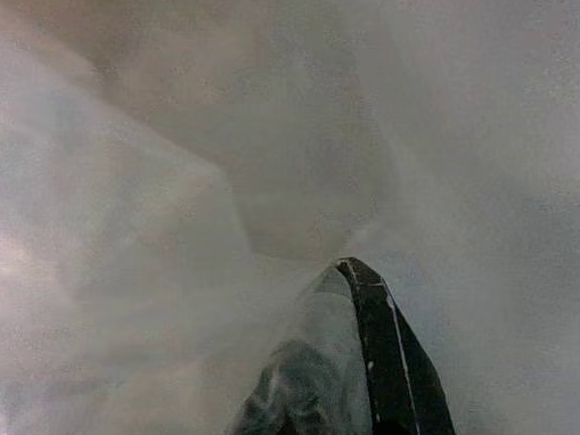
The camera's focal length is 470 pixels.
Please report the distance between the lens and the surface at [430, 404]. Spell it out. Answer: seven centimetres
How far away from the viewer does the surface at [333, 400] sit? Spell it out. Answer: eight centimetres
what depth is the surface at [337, 386] at
Spell it out. Answer: seven centimetres
What distance is the surface at [375, 428] from the camera at? Spell it out. Answer: six centimetres
Find the distance between the surface at [424, 384] and the camera. Spell it out. Answer: seven centimetres
depth of the surface at [317, 393]
Spell it out. Answer: seven centimetres
